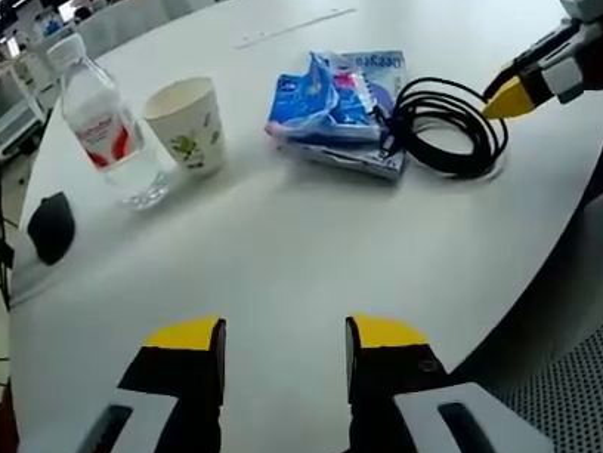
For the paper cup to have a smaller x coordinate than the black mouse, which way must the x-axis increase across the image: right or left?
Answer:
left
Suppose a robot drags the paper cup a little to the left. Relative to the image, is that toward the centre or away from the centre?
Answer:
away from the centre
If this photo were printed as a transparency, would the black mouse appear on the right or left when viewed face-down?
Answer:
right
